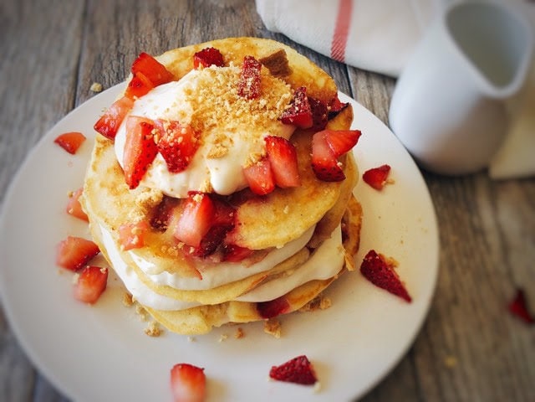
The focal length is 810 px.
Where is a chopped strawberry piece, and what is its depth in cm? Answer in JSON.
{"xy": [138, 149], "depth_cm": 32.1}
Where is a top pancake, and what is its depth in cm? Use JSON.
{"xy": [252, 211], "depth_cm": 32.2}
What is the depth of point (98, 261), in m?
0.370
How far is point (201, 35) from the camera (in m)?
0.473
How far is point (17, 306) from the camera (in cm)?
33.6
